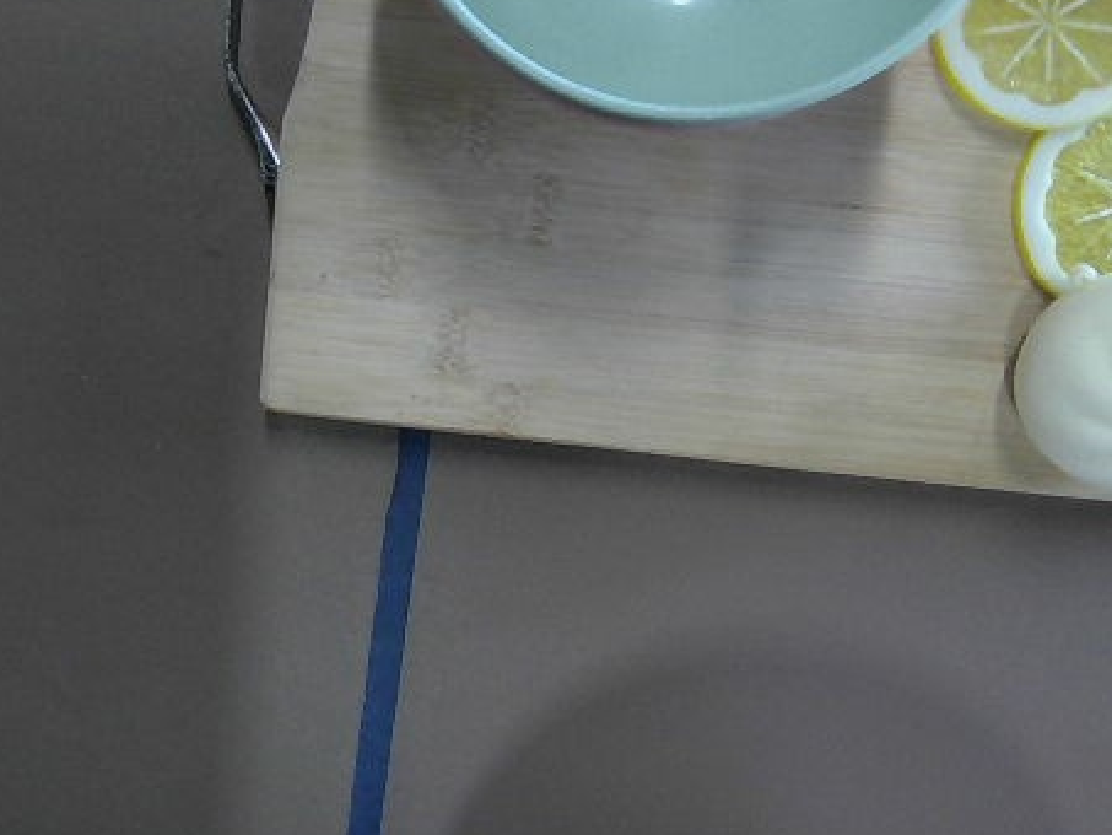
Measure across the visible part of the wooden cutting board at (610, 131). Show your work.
Actual size ≈ 19.6 cm
Edges: (292, 98), (1013, 174)
Size in the image = √((1013 − 292)² + (174 − 98)²) = 725 px
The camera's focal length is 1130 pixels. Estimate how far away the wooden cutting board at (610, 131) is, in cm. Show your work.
Depth = focal length × actual size / size in the image = 1130 × 19.6 / 725 = 30.5 cm
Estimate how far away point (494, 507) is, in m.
0.33
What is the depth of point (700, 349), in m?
0.31
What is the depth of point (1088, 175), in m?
0.31
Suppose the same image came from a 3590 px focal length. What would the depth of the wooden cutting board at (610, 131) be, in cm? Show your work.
Depth = focal length × actual size / size in the image = 3590 × 19.6 / 725 = 97.1 cm
